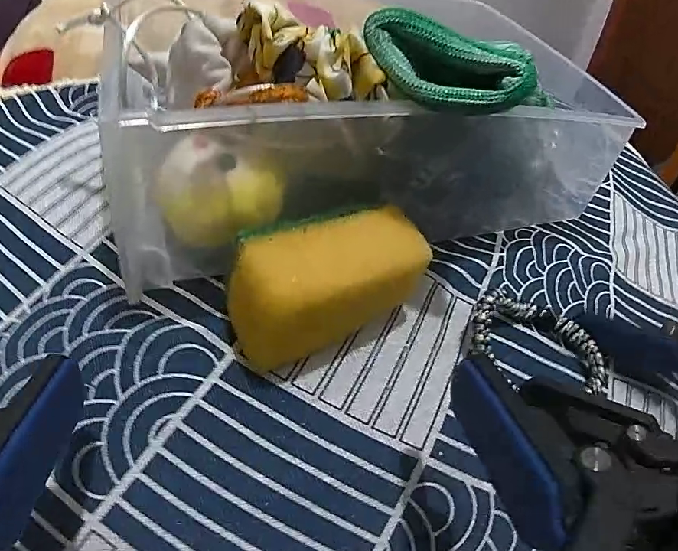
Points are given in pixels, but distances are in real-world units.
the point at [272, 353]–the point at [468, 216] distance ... 4.4 inches
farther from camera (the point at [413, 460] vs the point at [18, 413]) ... The point at [413, 460]
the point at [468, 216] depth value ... 8.1 inches
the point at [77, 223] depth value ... 6.9 inches
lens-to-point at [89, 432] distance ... 4.9 inches
